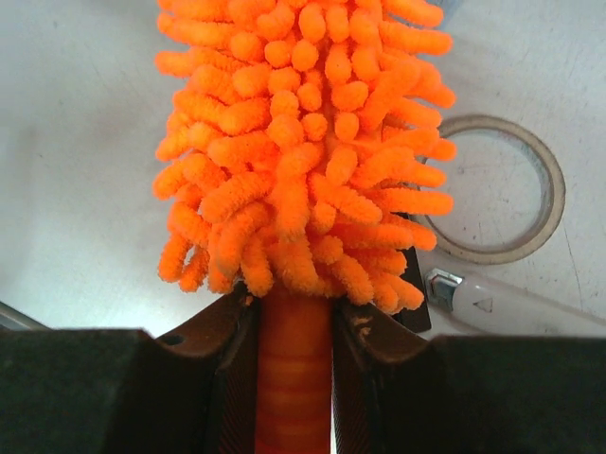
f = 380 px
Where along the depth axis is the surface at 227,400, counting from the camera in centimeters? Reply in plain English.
From the look of it, the surface at 227,400 is 6.5 centimeters from the camera.

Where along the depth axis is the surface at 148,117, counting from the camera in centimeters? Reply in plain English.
From the look of it, the surface at 148,117 is 25.3 centimeters from the camera.

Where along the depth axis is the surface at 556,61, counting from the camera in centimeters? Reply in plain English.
From the look of it, the surface at 556,61 is 24.2 centimeters from the camera.

